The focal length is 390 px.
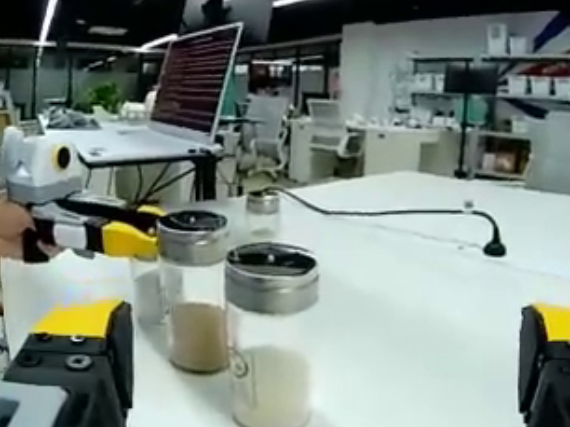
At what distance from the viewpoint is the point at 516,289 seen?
1.405 feet

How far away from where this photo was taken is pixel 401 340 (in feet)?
1.164

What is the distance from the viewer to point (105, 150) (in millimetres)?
672

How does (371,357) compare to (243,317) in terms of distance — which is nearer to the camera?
(243,317)

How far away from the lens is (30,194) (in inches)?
12.98

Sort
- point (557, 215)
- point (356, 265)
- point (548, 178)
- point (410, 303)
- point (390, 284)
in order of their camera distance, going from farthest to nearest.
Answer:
1. point (548, 178)
2. point (557, 215)
3. point (356, 265)
4. point (390, 284)
5. point (410, 303)

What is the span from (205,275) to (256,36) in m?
1.929

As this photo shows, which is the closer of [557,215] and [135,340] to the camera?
[135,340]

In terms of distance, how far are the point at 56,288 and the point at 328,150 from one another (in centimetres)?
377.6

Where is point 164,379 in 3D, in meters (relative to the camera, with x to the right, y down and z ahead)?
(-0.098, 0.137, 0.289)

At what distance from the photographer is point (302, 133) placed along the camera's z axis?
4.267 m

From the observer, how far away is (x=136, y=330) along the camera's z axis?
0.351m

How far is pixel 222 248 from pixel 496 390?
0.797 feet

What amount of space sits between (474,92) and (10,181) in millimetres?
4120

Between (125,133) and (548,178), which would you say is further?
(548,178)

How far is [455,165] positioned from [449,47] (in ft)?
6.572

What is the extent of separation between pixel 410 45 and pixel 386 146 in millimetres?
2511

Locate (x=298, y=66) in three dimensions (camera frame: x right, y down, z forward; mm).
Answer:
(191, -2212, 5646)

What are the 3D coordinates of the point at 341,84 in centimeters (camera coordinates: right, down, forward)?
(83.4, -189.8, 556.7)

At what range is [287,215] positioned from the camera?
770mm

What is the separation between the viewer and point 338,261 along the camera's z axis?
548 mm

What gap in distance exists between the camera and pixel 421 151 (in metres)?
3.863

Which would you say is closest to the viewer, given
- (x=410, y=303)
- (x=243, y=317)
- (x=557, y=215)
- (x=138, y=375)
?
(x=243, y=317)
